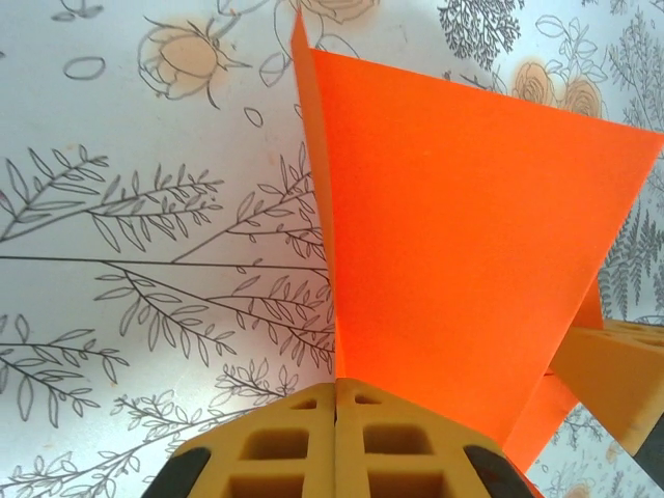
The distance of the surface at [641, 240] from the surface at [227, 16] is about 27.1cm.
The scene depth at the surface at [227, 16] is 10.4cm.
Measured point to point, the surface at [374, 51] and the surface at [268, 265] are 7.5cm apart.
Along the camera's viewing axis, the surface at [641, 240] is 25.1cm out.
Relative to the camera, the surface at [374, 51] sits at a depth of 12.8cm.
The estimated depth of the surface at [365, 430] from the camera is 7.0cm.
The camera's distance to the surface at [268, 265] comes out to 12.0cm.
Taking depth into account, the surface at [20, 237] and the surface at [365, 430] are 8.3cm apart.
